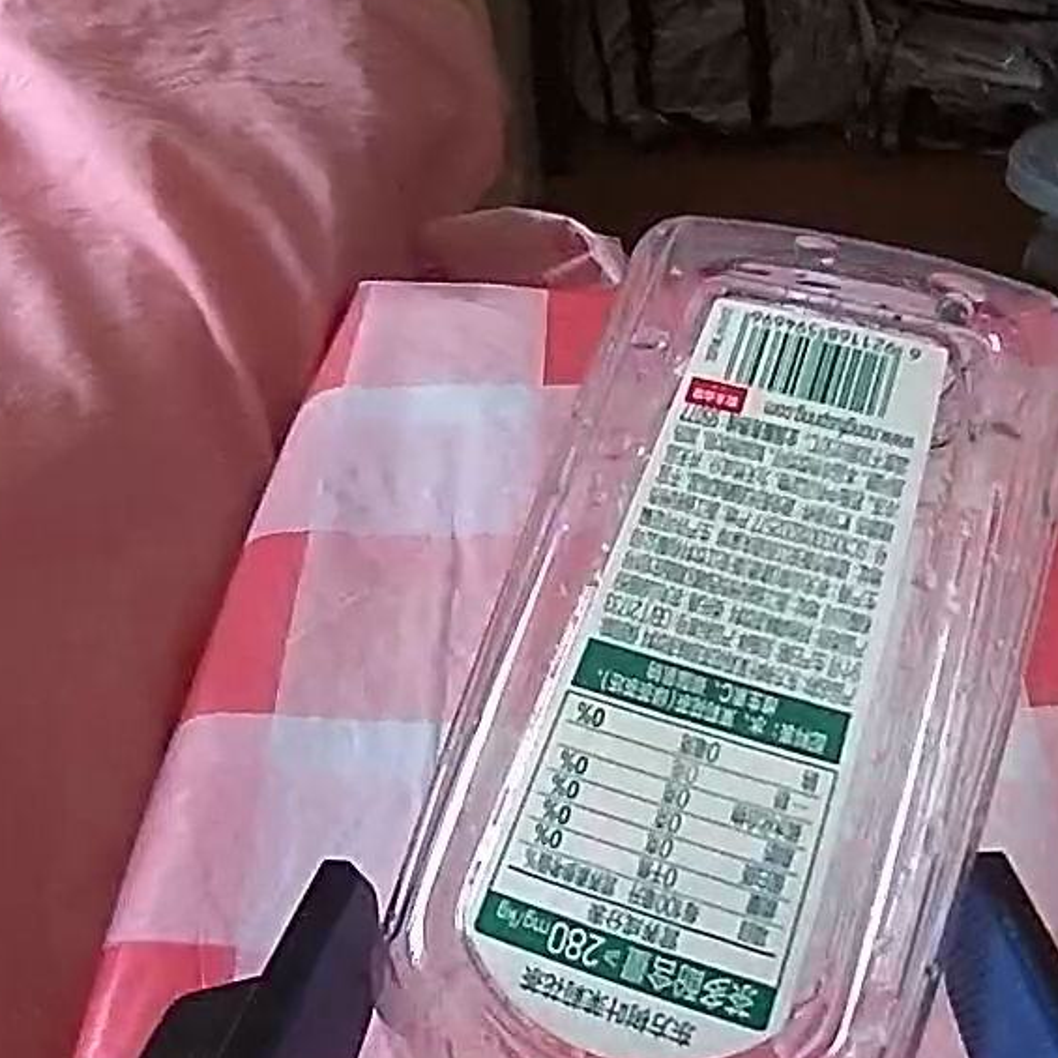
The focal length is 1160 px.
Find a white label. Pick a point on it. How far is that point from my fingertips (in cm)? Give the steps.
Where the fingertips would meet: pixel (651, 890), depth ≈ 13.1 cm
White label: pixel (645, 879), depth ≈ 10.5 cm
Ahead = object depth - fingertip depth = 10.5 - 13.1 = -2.6 cm
Right of the fingertips ≈ -0.1 cm
Down from the fingertips ≈ -0.8 cm
Distance = sqrt(ahead^2 + right^2 + down^2) = sqrt((-2.6)^2 + (-0.1)^2 + (-0.8)^2) = 2.7 cm
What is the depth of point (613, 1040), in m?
0.10
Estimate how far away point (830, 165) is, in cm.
127.8
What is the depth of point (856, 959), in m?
0.10
